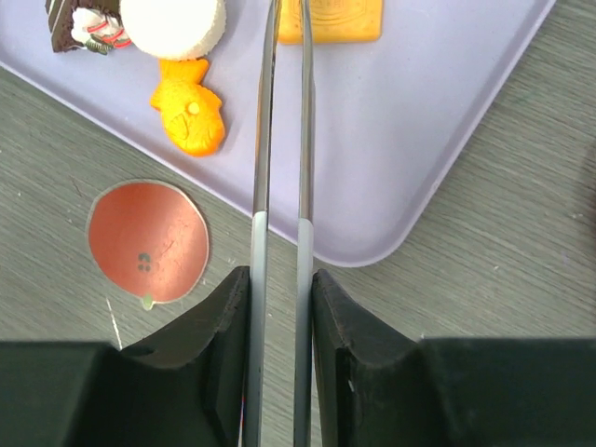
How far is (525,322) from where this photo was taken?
221mm

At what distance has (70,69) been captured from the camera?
25.7 cm

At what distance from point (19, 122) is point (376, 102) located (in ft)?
0.787

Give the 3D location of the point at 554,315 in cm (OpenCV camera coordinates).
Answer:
(13.8, 5.0, 21.8)

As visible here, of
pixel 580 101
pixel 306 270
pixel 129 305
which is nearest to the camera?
pixel 306 270

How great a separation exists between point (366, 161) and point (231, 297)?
0.141 meters

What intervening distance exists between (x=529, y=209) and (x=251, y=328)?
17.1 cm

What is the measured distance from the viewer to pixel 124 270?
0.869 ft

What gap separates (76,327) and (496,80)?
11.91 inches

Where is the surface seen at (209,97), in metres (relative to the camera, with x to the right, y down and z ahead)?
(-0.051, -0.072, 0.229)

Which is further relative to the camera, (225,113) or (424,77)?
(225,113)

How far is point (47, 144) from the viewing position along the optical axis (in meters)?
0.268

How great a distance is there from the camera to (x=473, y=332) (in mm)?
225

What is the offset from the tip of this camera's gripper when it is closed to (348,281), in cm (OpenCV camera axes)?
(3.7, 1.4, 8.9)

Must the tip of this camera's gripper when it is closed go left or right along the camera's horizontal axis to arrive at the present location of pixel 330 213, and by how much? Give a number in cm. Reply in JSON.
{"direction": "right", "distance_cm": 2.5}

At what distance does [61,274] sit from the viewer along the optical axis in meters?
0.275

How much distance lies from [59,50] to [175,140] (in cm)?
10.5

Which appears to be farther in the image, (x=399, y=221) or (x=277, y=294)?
(x=277, y=294)

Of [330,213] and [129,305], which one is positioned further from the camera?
[129,305]

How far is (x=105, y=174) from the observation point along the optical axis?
0.262 meters

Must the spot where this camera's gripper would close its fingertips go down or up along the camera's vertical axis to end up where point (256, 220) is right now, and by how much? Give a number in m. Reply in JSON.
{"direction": "up", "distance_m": 0.021}

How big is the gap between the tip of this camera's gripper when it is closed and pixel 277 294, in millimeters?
101

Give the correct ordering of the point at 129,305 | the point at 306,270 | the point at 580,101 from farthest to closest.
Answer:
1. the point at 129,305
2. the point at 580,101
3. the point at 306,270

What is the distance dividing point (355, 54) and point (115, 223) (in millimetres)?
183

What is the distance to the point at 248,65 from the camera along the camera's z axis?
9.24 inches

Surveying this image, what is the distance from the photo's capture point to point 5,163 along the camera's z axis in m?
0.276

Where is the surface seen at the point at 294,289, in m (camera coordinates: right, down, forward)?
(-0.002, 0.040, 0.245)
